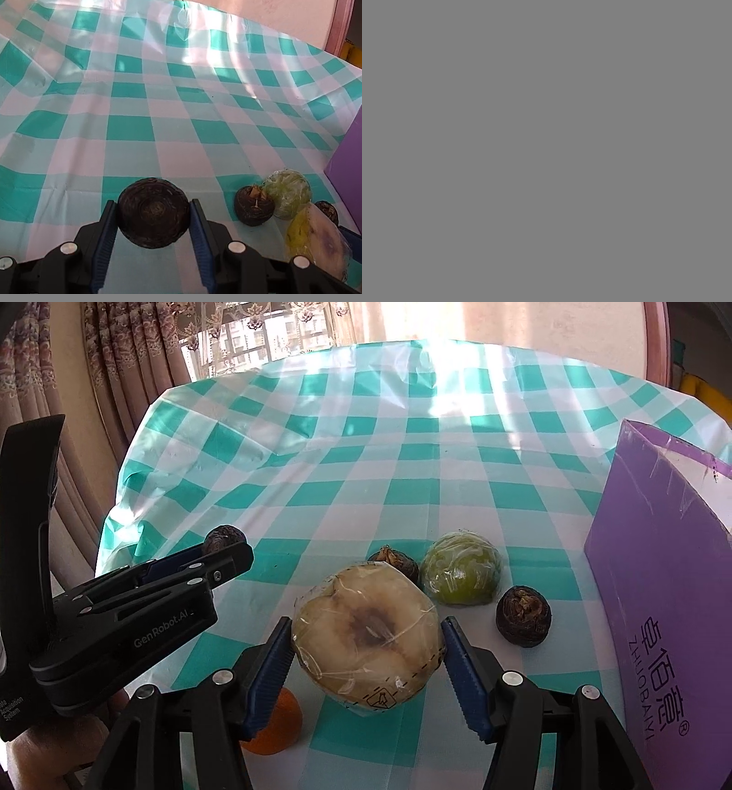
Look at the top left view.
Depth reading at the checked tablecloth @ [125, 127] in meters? 0.265 meters
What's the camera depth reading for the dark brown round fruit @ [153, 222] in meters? 0.106 meters
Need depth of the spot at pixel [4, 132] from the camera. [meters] 0.206 meters
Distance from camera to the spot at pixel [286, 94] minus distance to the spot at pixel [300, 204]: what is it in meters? 0.306 meters
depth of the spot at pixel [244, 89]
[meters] 0.465 meters
